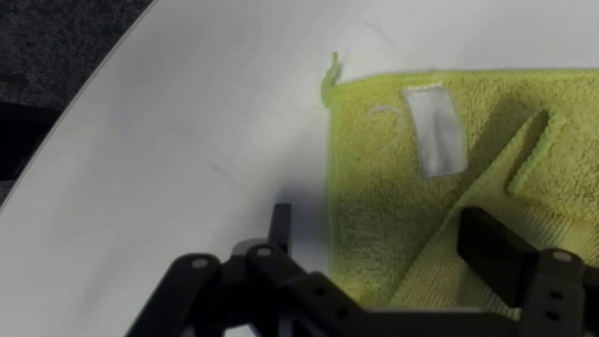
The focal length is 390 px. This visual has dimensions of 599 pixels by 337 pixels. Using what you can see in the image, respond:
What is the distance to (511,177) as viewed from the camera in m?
0.156

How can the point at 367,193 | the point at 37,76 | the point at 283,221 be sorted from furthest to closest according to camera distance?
the point at 37,76 > the point at 367,193 > the point at 283,221

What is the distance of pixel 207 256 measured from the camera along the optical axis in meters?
0.115

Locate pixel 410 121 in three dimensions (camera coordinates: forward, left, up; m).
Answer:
(0.164, -0.047, 0.020)

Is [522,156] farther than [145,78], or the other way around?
[145,78]

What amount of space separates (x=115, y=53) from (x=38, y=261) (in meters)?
0.109

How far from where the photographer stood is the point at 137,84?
181 millimetres

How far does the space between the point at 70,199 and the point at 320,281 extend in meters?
0.147

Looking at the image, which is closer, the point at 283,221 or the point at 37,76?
the point at 283,221

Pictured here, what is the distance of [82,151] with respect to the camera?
0.186m

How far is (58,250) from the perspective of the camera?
0.190 m

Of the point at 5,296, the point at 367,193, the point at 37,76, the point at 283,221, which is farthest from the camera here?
the point at 37,76

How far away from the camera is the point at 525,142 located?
0.507ft

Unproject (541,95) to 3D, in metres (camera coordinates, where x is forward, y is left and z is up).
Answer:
(0.155, -0.098, 0.029)

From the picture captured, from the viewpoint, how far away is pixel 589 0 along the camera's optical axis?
6.04 inches

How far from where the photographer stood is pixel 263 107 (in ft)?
0.570

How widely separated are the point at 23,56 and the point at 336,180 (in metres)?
1.122

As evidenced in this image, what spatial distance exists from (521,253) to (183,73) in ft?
0.500

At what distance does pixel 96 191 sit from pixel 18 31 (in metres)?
1.067

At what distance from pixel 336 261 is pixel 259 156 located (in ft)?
0.189

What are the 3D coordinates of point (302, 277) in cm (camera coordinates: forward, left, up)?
(10.0, -0.1, -2.8)

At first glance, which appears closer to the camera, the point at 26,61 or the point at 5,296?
the point at 5,296

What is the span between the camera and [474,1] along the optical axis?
0.160m
